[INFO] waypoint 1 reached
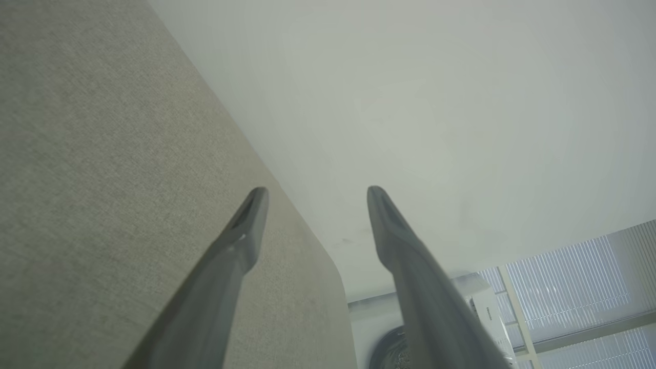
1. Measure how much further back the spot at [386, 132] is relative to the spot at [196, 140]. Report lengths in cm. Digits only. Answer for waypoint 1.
39.6
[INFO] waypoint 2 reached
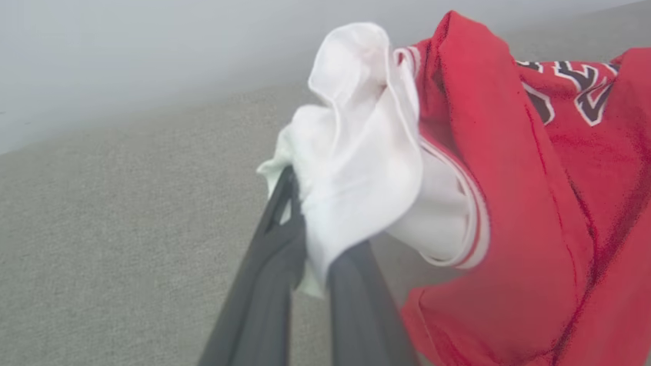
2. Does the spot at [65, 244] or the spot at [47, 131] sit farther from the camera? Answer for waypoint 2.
spot at [47, 131]
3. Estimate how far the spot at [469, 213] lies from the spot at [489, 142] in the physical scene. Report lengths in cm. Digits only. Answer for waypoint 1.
30.3
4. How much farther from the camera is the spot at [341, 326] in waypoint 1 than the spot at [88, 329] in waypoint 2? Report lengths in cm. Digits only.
30.5
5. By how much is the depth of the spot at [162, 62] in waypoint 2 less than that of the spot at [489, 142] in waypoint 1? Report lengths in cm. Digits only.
18.7
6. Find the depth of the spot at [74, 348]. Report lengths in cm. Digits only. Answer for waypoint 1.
12.8
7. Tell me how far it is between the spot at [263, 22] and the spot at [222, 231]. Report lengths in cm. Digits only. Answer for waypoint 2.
36.2
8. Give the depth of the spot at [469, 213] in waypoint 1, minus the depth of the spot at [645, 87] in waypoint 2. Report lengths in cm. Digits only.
70.1
